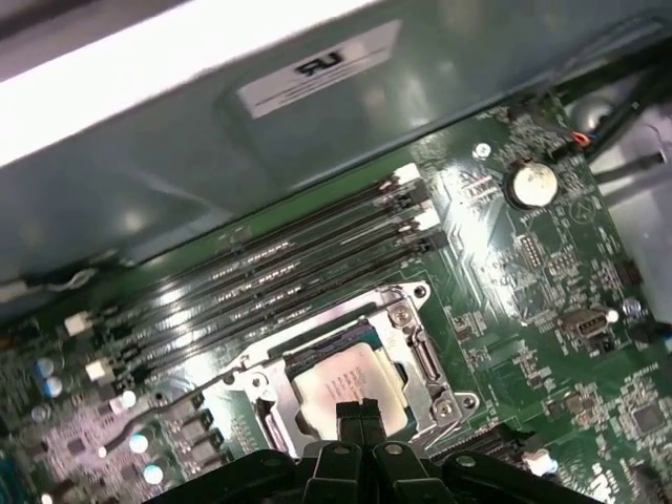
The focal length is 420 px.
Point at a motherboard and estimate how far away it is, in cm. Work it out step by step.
Pixel: (454, 282)
Edge pixels: (57, 303), (646, 303)
Size in pixels = 646 − 57 = 589 px
Actual size ≈ 26.9 cm
Distance = focal length × actual size ÷ size in pixels = 420 × 26.9 ÷ 589 = 19.2 cm
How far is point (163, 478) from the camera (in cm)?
18.0
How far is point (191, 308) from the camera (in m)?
0.185
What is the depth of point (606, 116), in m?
0.202
